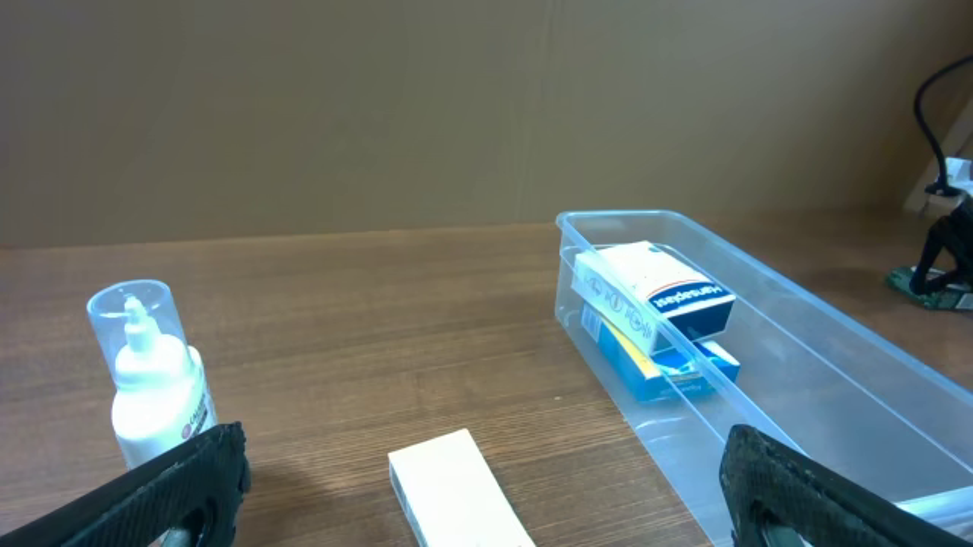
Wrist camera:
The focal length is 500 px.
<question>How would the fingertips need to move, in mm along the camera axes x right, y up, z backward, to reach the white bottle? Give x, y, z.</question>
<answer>[-137, -24, -113]</answer>
